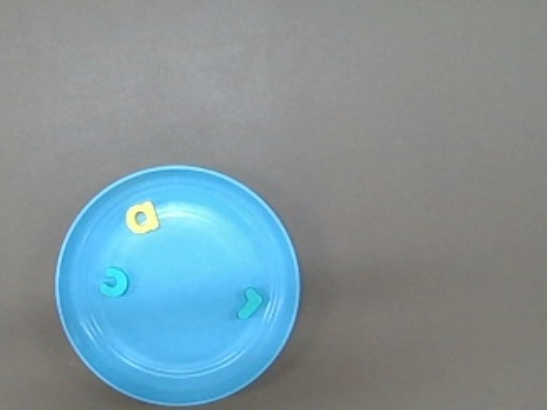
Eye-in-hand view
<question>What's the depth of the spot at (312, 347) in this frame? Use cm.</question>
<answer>55.7 centimeters</answer>
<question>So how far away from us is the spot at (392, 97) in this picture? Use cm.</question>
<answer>55.3 centimeters</answer>
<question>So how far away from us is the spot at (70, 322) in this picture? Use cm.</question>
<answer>50.9 centimeters</answer>
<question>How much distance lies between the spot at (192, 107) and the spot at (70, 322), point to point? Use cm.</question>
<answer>20.3 centimeters</answer>
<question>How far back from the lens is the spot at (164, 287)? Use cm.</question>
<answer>53.2 centimeters</answer>
